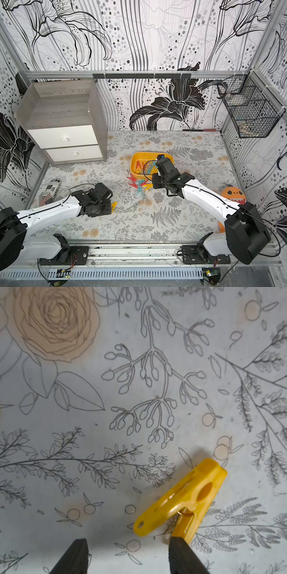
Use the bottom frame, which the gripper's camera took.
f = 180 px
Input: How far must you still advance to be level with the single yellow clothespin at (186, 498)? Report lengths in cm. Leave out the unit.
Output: 0.8
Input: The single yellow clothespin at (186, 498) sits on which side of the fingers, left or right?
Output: right
